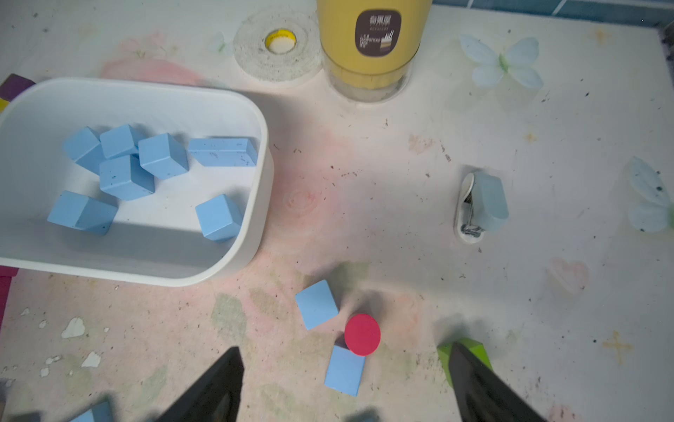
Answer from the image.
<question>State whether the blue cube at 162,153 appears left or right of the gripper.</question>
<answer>left</answer>
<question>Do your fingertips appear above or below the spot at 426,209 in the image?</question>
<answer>below</answer>
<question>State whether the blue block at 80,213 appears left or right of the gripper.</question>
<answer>left</answer>
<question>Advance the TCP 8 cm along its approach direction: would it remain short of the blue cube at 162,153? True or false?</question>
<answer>true</answer>
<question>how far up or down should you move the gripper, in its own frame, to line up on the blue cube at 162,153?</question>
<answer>up: 36 mm</answer>
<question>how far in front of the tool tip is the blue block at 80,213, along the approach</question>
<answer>138 mm</answer>
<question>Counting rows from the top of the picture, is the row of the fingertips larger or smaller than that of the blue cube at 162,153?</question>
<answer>larger</answer>
